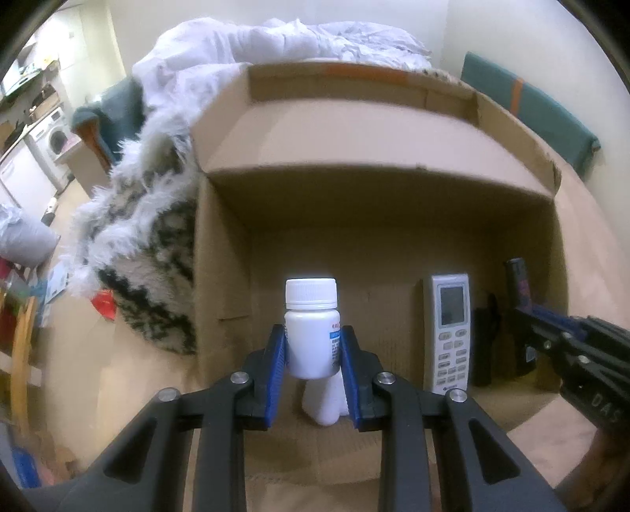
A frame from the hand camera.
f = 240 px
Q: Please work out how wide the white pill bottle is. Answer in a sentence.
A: The white pill bottle measures 2.5 centimetres across.
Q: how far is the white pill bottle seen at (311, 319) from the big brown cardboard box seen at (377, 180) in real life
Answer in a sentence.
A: The actual distance between the big brown cardboard box seen at (377, 180) and the white pill bottle seen at (311, 319) is close to 8.8 centimetres.
